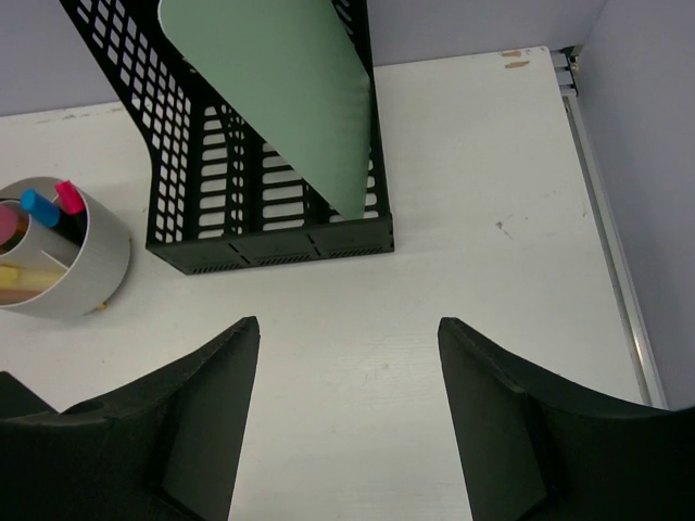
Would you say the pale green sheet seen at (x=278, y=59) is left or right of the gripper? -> left
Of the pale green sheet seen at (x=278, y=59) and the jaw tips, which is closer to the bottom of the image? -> the jaw tips
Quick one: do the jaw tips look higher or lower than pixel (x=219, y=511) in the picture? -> higher
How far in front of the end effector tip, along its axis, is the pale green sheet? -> about 10 inches
